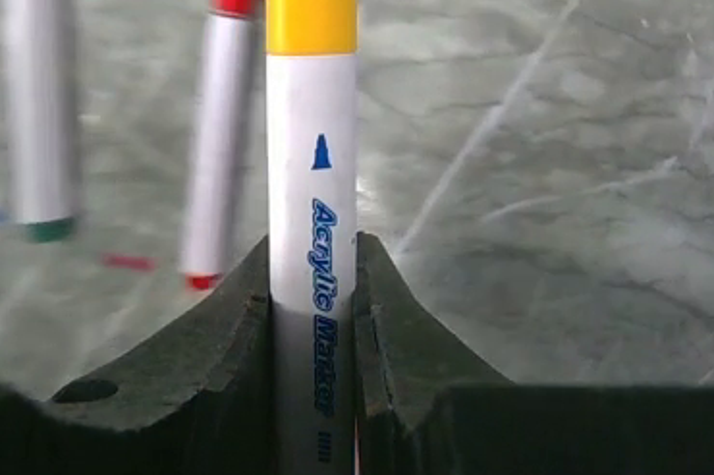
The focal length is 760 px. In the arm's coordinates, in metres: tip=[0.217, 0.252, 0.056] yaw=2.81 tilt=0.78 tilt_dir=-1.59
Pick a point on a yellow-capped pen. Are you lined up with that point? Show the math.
Yellow-capped pen: at (311, 184)
Where the gripper would land if lowered straight down: (377, 210)
Offset right in the picture ≈ 0.014 m (measured in the arm's xy plane; from this camera angle, the point appears left of the landing spot)
Offset up in the picture ≈ 0.021 m
Picture right, in the arm's axes = (cos(yaw), sin(yaw)) = (cos(2.81), sin(2.81)) = (-0.946, 0.326)
Picture up, in the arm's axes = (-sin(yaw), cos(yaw)) = (-0.326, -0.946)
Move = offset right · picture right + offset up · picture up = 0.014 · (-0.946, 0.326) + 0.021 · (-0.326, -0.946) = (-0.020, -0.015) m
Target = tip + move = (0.217, 0.252) + (-0.020, -0.015) = (0.197, 0.237) m
Length of the move = √((-0.020)² + (-0.015)²) = 0.025 m
Lined up (within 0.02 m)? 0.025 ≥ 0.02, so no
